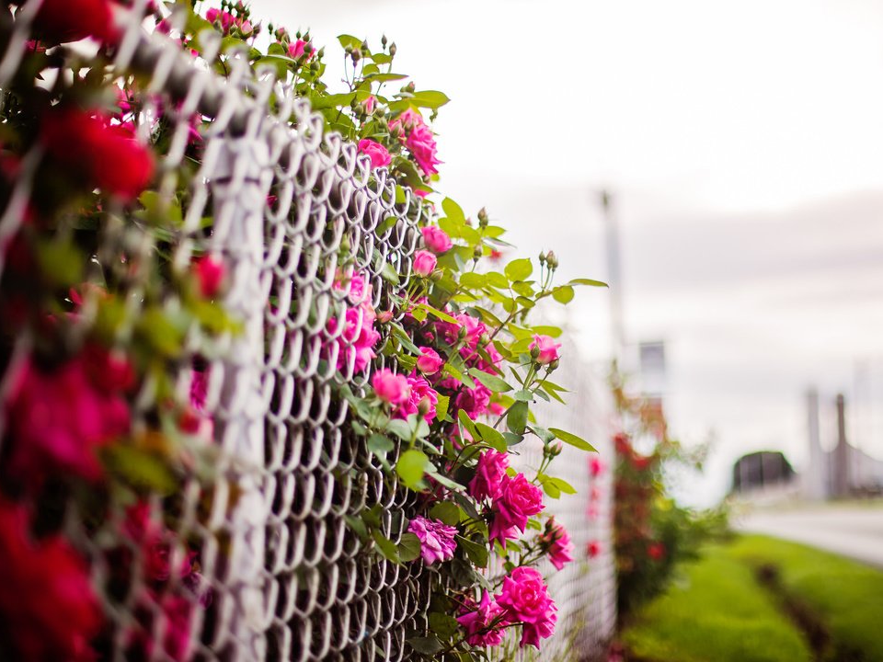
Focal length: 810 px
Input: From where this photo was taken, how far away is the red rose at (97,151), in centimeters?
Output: approximately 47.5 centimeters
